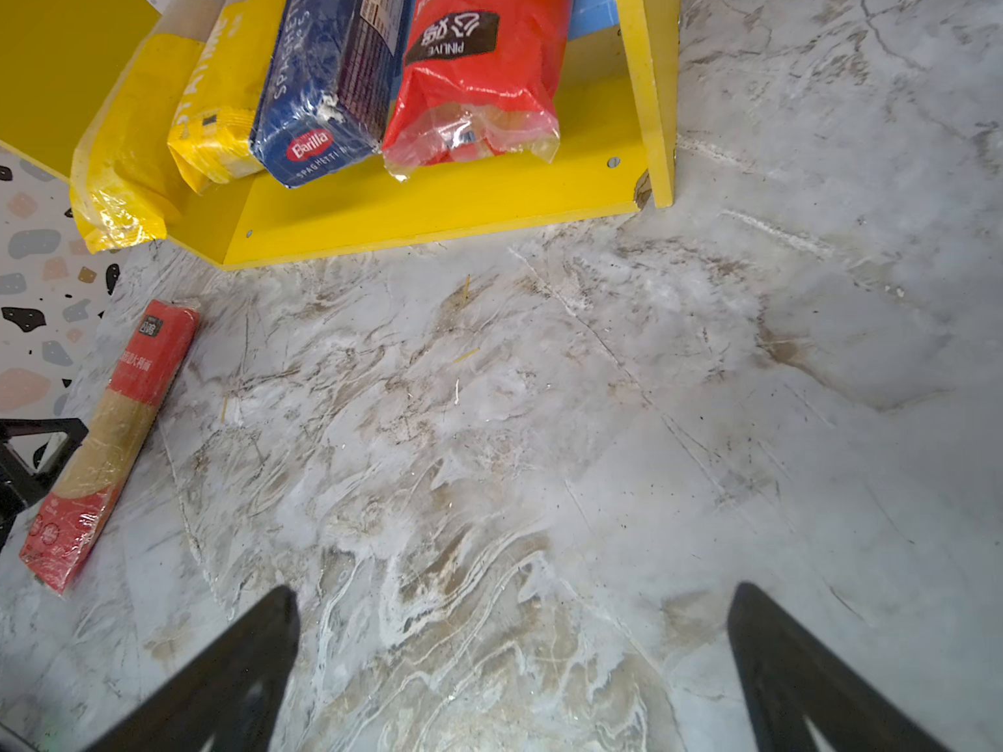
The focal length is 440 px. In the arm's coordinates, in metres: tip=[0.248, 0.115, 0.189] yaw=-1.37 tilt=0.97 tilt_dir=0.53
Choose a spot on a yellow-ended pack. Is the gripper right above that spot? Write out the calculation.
Yellow-ended pack: pixel (131, 192)
Where the gripper would land: (646, 586)
Error right in the image ≈ -0.260 m
Error up in the image ≈ 0.211 m
Image right, in the arm's axes = (cos(yaw), sin(yaw)) = (cos(-1.37), sin(-1.37)) = (0.199, -0.980)
Image up, in the arm's axes = (-sin(yaw), cos(yaw)) = (0.980, 0.199)
Move = error right * image right + error up * image up = -0.260 * (0.199, -0.980) + 0.211 * (0.980, 0.199) = (0.155, 0.297) m
New position = tip + move = (0.248, 0.115) + (0.155, 0.297) = (0.403, 0.412) m
Distance to move = sqrt(0.155^2 + 0.297^2) = 0.335 m
Lined up (within 0.02 m)? 0.335 >= 0.02, so no
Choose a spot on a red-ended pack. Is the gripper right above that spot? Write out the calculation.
Red-ended pack: pixel (482, 62)
Where the gripper would land: (646, 586)
Error right in the image ≈ -0.010 m
Error up in the image ≈ 0.171 m
Image right, in the arm's axes = (cos(yaw), sin(yaw)) = (cos(-1.37), sin(-1.37)) = (0.199, -0.980)
Image up, in the arm's axes = (-sin(yaw), cos(yaw)) = (0.980, 0.199)
Move = error right * image right + error up * image up = -0.010 * (0.199, -0.980) + 0.171 * (0.980, 0.199) = (0.166, 0.044) m
New position = tip + move = (0.248, 0.115) + (0.166, 0.044) = (0.414, 0.159) m
Distance to move = sqrt(0.166^2 + 0.044^2) = 0.172 m
Lined up (within 0.02 m)? 0.172 >= 0.02, so no
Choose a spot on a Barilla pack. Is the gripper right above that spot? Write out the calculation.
Barilla pack: pixel (335, 67)
Where the gripper would land: (646, 586)
Error right in the image ≈ -0.085 m
Error up in the image ≈ 0.206 m
Image right, in the arm's axes = (cos(yaw), sin(yaw)) = (cos(-1.37), sin(-1.37)) = (0.199, -0.980)
Image up, in the arm's axes = (-sin(yaw), cos(yaw)) = (0.980, 0.199)
Move = error right * image right + error up * image up = -0.085 * (0.199, -0.980) + 0.206 * (0.980, 0.199) = (0.185, 0.124) m
New position = tip + move = (0.248, 0.115) + (0.185, 0.124) = (0.433, 0.239) m
Distance to move = sqrt(0.185^2 + 0.124^2) = 0.223 m
Lined up (within 0.02 m)? 0.223 >= 0.02, so no
